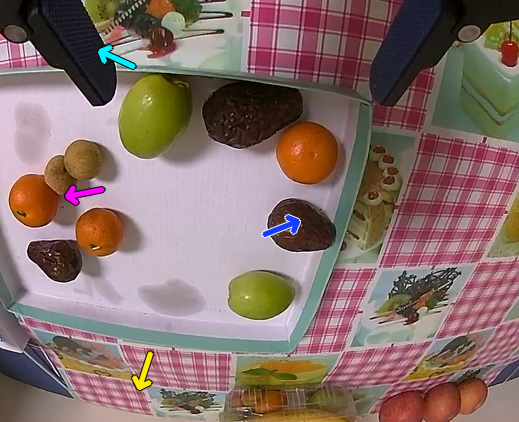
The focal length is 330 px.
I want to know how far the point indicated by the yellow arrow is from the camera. That's 39.9 cm.
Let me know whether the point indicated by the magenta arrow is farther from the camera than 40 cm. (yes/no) no
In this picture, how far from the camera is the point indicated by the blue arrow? It's 20.7 cm away.
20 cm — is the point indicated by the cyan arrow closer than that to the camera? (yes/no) yes
